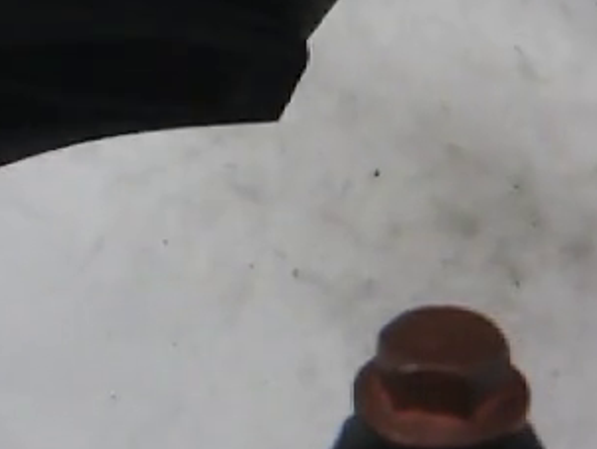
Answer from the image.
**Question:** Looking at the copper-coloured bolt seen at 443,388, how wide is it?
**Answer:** Side to side, the width of the copper-coloured bolt seen at 443,388 is about 0.7 in.

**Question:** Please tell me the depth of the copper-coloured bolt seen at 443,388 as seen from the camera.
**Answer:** The camera is separated from the copper-coloured bolt seen at 443,388 by 4.1 in.

